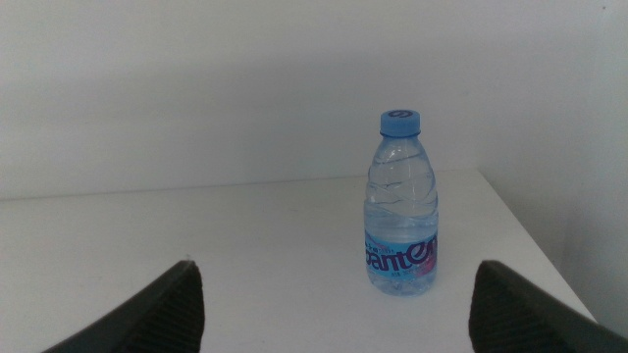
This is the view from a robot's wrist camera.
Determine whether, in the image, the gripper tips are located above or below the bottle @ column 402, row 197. Below
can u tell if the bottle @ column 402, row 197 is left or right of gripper Right
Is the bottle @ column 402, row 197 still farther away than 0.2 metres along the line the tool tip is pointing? Yep
